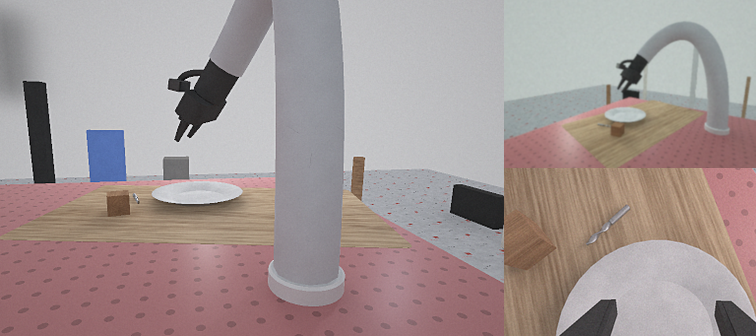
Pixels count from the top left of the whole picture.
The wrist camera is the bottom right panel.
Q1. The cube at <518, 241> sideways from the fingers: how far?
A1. left by 0.142 meters

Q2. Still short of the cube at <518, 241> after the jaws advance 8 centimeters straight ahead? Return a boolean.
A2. true

